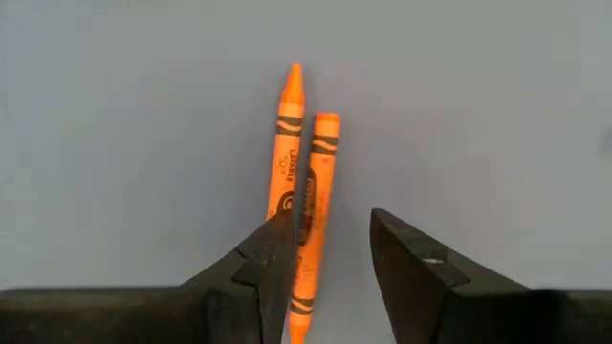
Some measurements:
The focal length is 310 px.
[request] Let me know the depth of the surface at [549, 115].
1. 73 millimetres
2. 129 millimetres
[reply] 2.
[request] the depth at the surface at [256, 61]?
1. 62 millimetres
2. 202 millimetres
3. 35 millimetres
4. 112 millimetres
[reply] 4.
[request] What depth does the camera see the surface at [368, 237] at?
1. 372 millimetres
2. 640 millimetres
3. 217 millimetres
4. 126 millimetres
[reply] 4.
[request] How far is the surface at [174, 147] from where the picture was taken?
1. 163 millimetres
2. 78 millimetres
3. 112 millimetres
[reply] 3.
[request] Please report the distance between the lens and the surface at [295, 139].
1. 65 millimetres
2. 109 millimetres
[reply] 2.
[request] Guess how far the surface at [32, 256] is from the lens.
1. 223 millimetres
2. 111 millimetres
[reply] 2.
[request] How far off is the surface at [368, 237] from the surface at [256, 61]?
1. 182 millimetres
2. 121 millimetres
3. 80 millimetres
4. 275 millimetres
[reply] 3.
